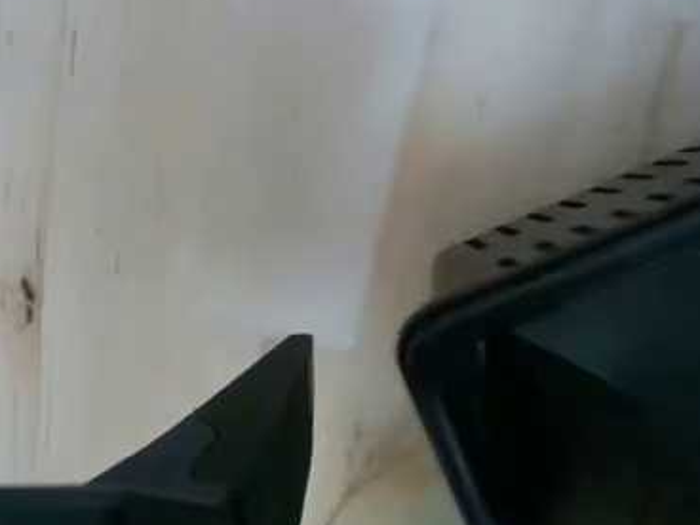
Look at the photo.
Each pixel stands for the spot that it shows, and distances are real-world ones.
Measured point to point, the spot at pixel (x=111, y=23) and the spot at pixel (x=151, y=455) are 96 millimeters apart.
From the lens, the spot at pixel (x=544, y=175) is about 146 millimeters away.
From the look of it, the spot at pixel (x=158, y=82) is 129 millimeters from the camera.
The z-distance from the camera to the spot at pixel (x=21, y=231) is 133 millimeters.
